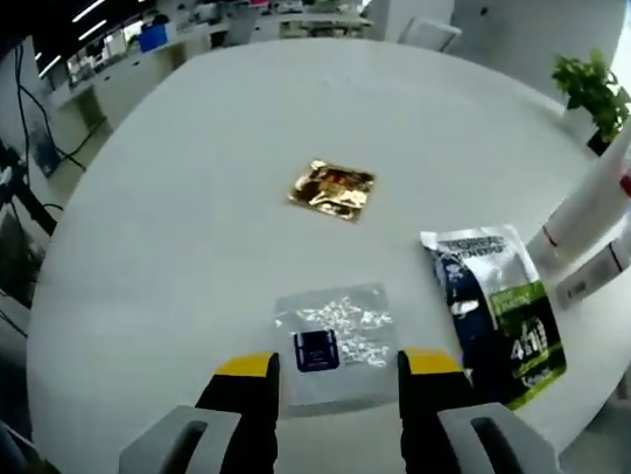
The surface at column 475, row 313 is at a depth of 0.144 meters.
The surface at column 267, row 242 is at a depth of 0.186 meters.
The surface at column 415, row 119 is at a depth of 0.303 meters.
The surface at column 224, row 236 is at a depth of 0.190 meters.
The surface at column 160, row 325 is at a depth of 0.146 meters.
